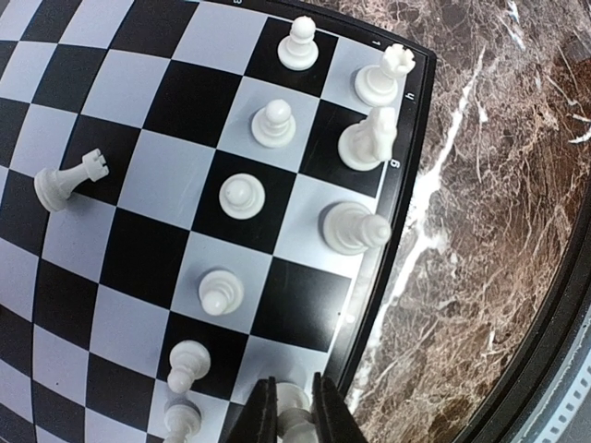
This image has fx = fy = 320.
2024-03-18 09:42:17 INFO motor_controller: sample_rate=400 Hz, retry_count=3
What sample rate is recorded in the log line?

The recorded sample rate is 400 Hz.

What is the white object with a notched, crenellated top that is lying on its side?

A rook chess piece

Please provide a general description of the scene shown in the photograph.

A chequered game board with white chess pieces rests on a brown surface with pale veining. Most of the pieces stand near one edge of the board, while one lies on its side away from the others. Dark gripper fingers are visible at the bottom of the image, close to one of the pieces.

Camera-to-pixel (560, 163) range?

148 mm

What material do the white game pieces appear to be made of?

The white game pieces appear to be made of plastic.

